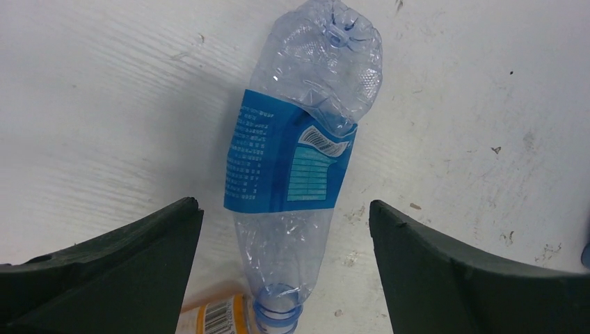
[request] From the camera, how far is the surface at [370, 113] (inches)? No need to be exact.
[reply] 9 inches
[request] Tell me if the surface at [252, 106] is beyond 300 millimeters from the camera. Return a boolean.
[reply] false
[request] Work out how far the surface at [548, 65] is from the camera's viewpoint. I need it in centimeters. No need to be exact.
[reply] 26 centimeters
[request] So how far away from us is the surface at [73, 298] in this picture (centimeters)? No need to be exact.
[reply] 6 centimeters
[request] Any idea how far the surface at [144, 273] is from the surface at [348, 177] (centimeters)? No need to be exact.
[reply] 16 centimeters
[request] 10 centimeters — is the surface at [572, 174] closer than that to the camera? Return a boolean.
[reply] false
